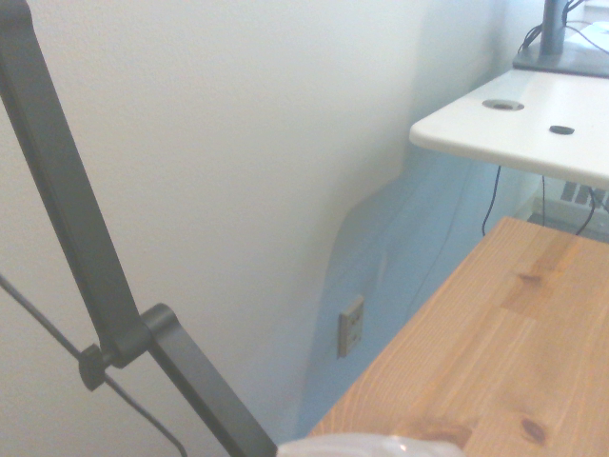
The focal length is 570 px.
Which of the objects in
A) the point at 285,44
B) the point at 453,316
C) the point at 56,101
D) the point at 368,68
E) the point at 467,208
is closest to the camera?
the point at 56,101

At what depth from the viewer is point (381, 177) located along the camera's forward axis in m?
1.060

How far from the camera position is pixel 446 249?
1541 millimetres

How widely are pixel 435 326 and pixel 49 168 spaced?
1.050 ft

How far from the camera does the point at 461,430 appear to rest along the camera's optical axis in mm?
386

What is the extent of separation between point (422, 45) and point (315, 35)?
351 millimetres

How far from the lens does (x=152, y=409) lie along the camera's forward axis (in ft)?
2.346

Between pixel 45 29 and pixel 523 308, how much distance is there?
1.513 feet

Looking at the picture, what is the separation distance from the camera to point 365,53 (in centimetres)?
87.9

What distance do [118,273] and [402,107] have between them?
76.6 centimetres

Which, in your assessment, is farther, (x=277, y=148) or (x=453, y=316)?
(x=277, y=148)

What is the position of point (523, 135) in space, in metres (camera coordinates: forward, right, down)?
(0.908, 0.348, -0.156)

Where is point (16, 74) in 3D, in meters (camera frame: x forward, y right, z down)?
(0.321, -0.158, -0.089)

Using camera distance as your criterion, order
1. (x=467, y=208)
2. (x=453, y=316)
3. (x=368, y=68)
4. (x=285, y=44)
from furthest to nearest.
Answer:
(x=467, y=208) → (x=368, y=68) → (x=285, y=44) → (x=453, y=316)

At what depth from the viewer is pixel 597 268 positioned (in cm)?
57.8

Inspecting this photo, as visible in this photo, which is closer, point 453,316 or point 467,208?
point 453,316

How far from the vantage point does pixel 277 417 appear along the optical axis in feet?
3.308

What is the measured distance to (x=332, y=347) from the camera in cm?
111.4

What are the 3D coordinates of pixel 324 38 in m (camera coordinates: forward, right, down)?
(0.773, 0.030, -0.263)

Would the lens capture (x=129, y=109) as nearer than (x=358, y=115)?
Yes

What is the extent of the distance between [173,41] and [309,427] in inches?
32.50

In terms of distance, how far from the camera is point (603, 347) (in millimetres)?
467

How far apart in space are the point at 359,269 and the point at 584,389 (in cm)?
69.2
